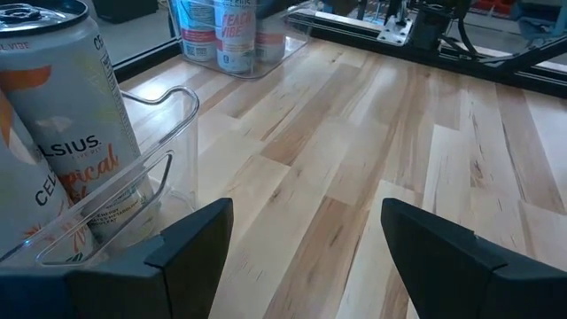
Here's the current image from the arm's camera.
Question: If an object sitting exactly at the photo's centre swapped places with the soda can at (34, 199), which way would the soda can at (34, 199) move, right or left?
Answer: right

Question: If the camera's near clipping plane were pushed steadily outward, which of the soda can at (34, 199) or the white can at (198, 23) would get clipped first?
Answer: the soda can

Question: A rangefinder aimed at the soda can at (34, 199) accidentally measured the white can at (198, 23) instead. Is the resulting reading for the soda can at (34, 199) too low or too high?
Answer: too high

